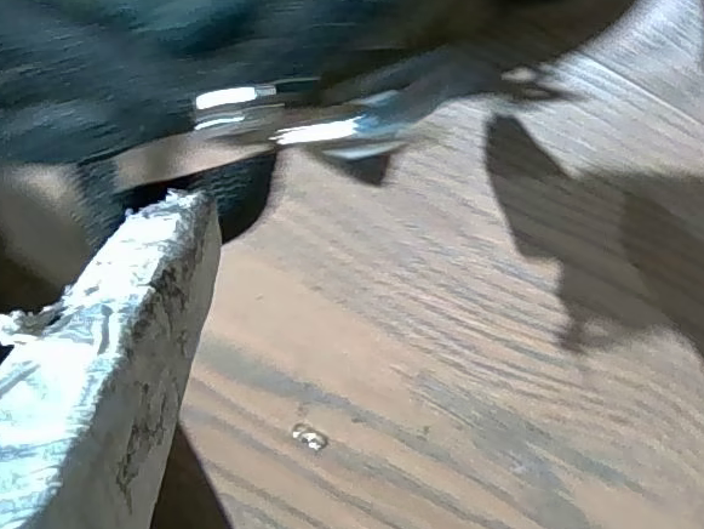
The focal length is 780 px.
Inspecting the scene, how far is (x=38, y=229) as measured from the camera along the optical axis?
0.369m

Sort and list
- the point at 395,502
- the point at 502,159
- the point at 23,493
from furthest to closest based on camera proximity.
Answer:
the point at 395,502 → the point at 502,159 → the point at 23,493

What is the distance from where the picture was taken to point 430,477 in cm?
33.7

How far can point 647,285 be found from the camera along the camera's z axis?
0.268 metres

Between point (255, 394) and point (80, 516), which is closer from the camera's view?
point (80, 516)

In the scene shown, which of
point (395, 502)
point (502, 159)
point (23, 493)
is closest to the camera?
point (23, 493)

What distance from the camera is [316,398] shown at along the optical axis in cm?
34.4

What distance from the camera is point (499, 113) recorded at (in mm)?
267

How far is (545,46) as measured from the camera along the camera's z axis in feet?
0.833

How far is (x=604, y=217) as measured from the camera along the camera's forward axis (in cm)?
26.6

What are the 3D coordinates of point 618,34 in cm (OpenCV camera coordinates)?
(8.6, -7.4, 24.4)

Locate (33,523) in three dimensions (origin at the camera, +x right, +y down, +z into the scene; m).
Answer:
(-0.027, 0.022, 0.071)

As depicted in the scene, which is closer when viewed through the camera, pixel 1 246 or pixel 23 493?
pixel 23 493

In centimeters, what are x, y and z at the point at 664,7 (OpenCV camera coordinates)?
(9.9, -8.1, 23.6)

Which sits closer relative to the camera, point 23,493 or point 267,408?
point 23,493

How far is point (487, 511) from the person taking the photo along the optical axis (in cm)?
33.3

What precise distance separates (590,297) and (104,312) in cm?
21.6

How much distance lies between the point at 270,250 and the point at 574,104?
0.446 ft

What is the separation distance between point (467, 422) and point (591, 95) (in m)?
0.141

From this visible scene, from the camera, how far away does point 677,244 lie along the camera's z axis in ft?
0.849

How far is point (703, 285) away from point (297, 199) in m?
0.156

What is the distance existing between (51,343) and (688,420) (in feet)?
0.828
